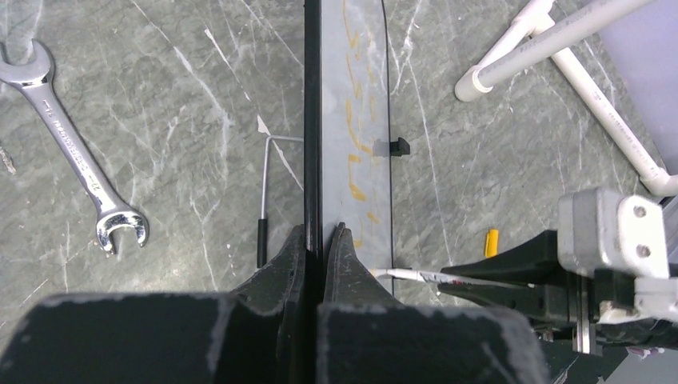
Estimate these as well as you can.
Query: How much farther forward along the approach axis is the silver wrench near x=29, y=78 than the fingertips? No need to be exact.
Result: 20 cm.
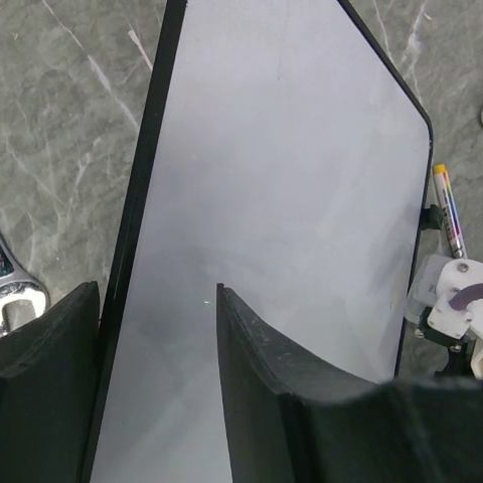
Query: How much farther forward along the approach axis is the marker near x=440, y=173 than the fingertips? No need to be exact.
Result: 21 cm.
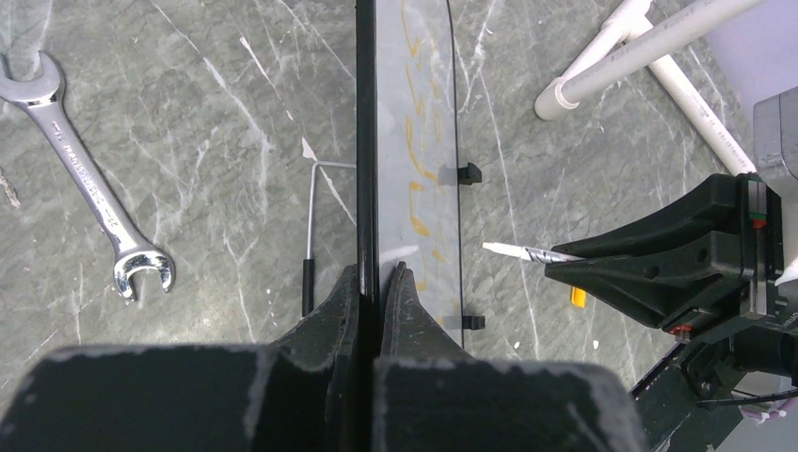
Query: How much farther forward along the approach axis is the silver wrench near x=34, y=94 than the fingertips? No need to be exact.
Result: 20 cm.
